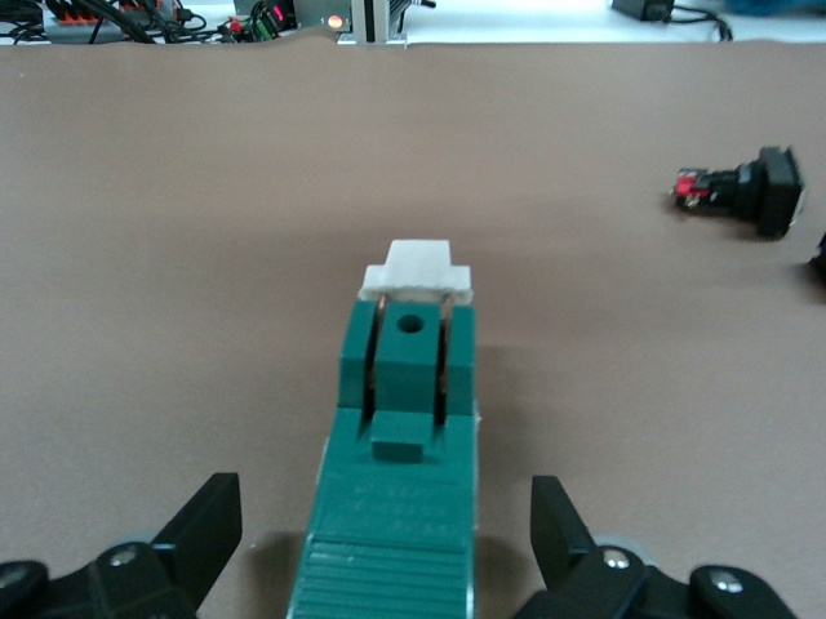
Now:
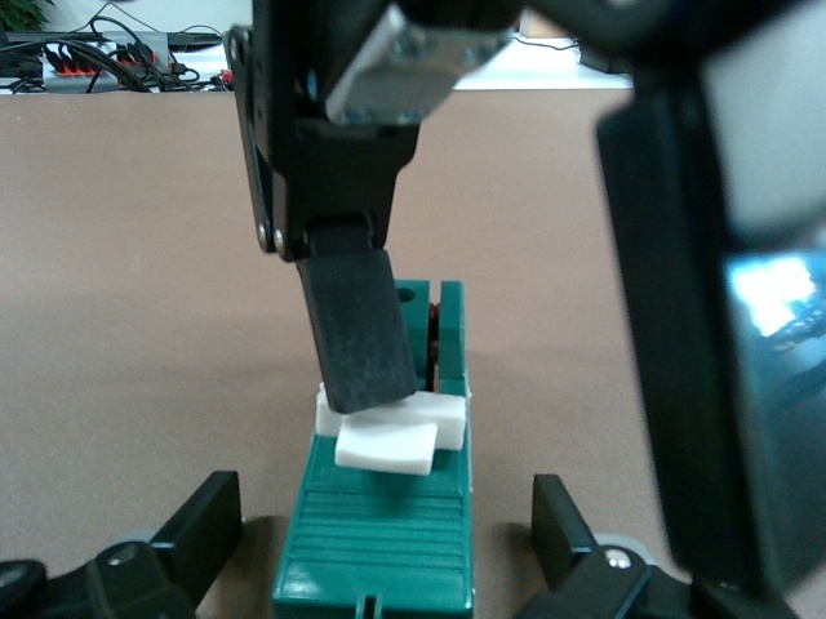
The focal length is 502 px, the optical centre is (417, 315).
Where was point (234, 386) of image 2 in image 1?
[243, 396]
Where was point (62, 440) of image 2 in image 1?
[76, 452]
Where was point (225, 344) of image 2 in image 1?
[234, 348]
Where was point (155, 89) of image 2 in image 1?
[160, 39]
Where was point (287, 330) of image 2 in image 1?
[296, 334]
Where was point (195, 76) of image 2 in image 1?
[202, 24]
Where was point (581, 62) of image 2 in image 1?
[613, 6]
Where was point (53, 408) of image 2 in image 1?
[66, 416]
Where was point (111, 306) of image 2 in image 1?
[120, 301]
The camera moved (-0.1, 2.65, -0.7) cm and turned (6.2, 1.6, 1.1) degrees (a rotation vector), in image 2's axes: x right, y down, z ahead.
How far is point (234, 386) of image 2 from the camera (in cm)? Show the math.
Same point in image 1: (243, 396)
Lens distortion: small
Without the rotation = (243, 396) rotated by (-6.2, -1.6, -1.1) degrees = (225, 458)
Parallax in y = 458 - 386 = 72 px
Pixels from centre = 458 - 315 = 143 px
Depth = (focal length * move down - pixels from centre * move ahead) / parallax = (502 * 2.65 - 143 * (-0.7)) / 72 = (1330.3 - (-100.1)) / 72 = 1430.4 / 72 = 19.9 cm
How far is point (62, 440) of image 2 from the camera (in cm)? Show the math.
Same point in image 1: (76, 452)
Lens distortion: small
Without the rotation = (76, 452) rotated by (-6.2, -1.6, -1.1) degrees = (45, 523)
Parallax in y = 523 - 440 = 83 px
Pixels from centre = 523 - 315 = 208 px
Depth = (focal length * move down - pixels from centre * move ahead) / parallax = (502 * 2.65 - 208 * (-0.7)) / 83 = (1330.3 - (-145.6)) / 83 = 1475.9 / 83 = 17.8 cm
